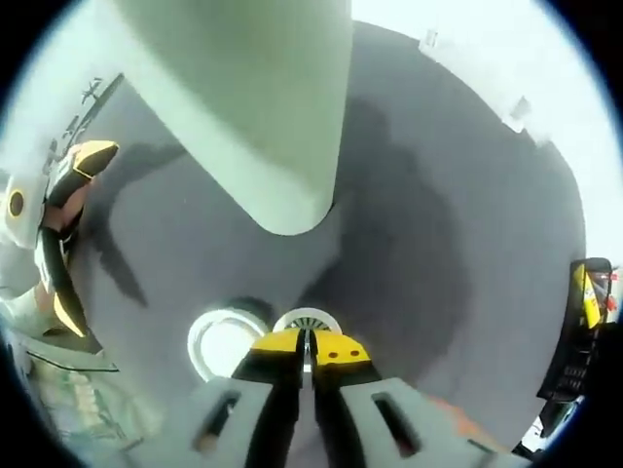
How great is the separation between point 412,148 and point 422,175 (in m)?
0.03

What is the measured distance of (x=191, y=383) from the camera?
0.377 ft

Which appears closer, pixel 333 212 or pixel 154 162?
pixel 333 212

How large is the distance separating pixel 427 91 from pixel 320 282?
0.796 ft

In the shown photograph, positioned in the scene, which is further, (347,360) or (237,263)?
(237,263)

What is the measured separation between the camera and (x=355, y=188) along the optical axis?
14.5 centimetres

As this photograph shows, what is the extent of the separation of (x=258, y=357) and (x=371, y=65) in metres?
0.30

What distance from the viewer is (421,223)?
13.6cm

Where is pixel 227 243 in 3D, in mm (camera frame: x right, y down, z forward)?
(-60, 7, 140)

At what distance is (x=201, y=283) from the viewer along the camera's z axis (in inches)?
5.29

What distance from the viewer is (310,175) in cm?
7.7

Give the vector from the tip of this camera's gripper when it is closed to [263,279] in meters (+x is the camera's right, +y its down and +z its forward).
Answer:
(-0.043, -0.025, 0.006)

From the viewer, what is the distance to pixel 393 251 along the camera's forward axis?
133 millimetres

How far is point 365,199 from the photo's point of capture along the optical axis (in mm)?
142

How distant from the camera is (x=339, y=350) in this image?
3.19 inches

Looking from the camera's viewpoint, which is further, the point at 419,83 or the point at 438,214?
the point at 419,83

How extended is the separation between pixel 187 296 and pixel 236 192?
0.10 metres

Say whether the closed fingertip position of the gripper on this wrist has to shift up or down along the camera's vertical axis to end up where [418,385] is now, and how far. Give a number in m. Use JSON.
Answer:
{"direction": "down", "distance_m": 0.060}

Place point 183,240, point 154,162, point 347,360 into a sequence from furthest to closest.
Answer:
point 154,162, point 183,240, point 347,360

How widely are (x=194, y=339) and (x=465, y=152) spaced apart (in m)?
0.28

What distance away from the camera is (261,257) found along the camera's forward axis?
0.14 m

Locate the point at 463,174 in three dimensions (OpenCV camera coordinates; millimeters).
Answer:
(140, -54, 144)

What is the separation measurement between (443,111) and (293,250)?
0.708 ft

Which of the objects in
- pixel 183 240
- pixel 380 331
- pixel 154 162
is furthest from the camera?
pixel 154 162

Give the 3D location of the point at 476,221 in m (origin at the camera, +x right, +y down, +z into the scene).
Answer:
(0.142, -0.010, 0.133)

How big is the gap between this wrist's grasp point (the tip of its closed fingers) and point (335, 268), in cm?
3.3

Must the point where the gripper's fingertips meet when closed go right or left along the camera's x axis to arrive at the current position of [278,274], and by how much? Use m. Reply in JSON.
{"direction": "left", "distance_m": 0.032}
